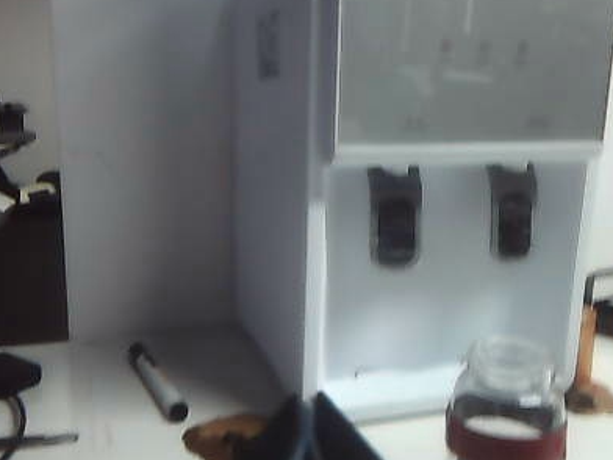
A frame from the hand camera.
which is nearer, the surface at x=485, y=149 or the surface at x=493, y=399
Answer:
the surface at x=493, y=399
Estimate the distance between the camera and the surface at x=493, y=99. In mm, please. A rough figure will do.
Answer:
approximately 520mm
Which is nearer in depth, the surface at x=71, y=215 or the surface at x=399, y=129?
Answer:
the surface at x=399, y=129
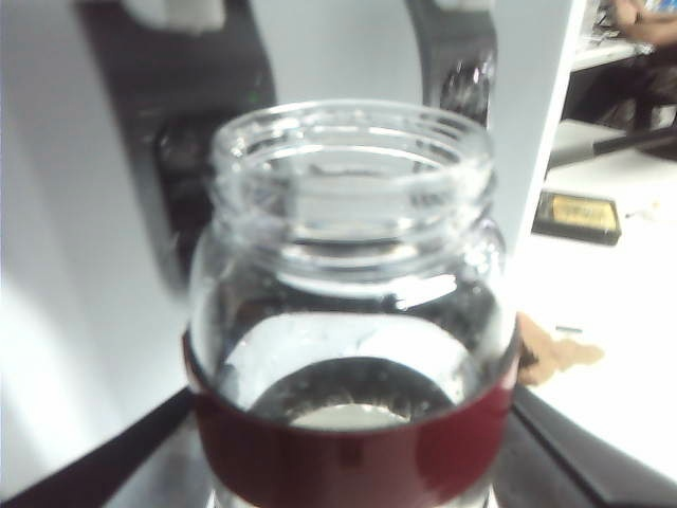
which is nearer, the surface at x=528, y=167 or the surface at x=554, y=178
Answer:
the surface at x=528, y=167
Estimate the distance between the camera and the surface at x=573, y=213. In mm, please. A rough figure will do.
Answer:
approximately 457mm
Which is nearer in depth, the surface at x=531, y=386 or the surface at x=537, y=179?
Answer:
the surface at x=537, y=179
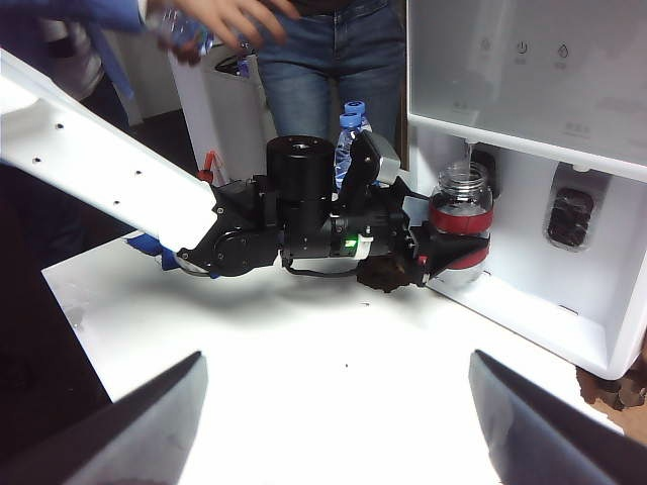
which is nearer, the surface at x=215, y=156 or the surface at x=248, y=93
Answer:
the surface at x=248, y=93
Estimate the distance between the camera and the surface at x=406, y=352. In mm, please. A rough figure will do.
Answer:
approximately 495mm
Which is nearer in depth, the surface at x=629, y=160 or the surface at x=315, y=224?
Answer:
the surface at x=629, y=160
